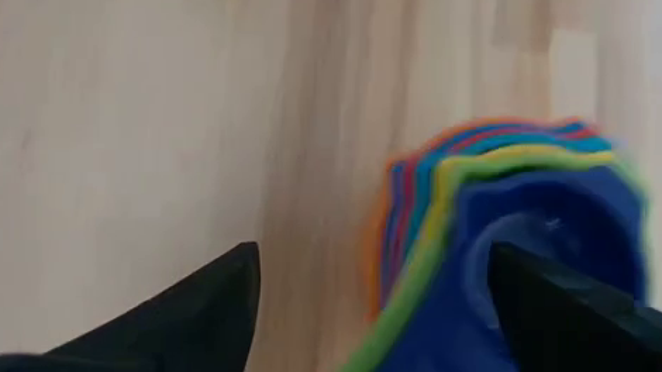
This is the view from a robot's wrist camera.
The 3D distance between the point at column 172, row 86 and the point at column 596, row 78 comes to 18.4 cm.
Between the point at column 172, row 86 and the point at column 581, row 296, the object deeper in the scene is the point at column 172, row 86.
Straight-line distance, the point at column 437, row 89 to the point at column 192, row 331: 15.6 cm.
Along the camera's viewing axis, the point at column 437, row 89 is 19.3 cm out.
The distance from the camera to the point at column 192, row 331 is 6.6 cm.
